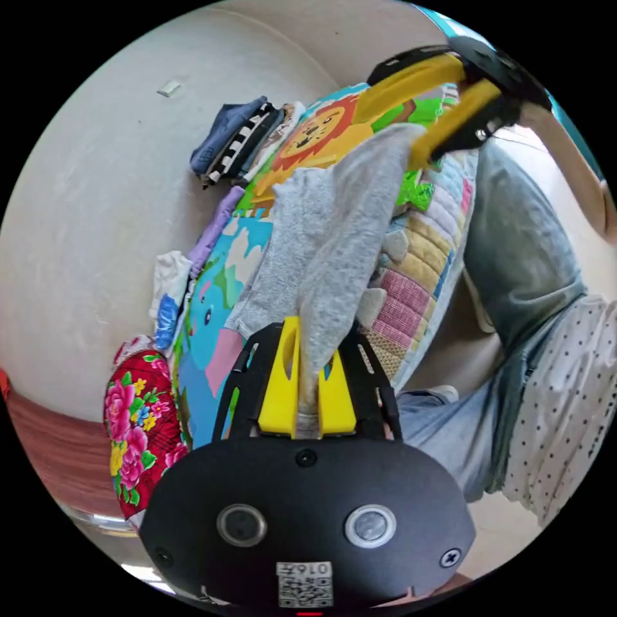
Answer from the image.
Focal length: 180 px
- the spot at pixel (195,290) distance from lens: 0.720 m.
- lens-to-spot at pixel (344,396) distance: 0.071 m.
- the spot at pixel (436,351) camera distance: 0.812 m.
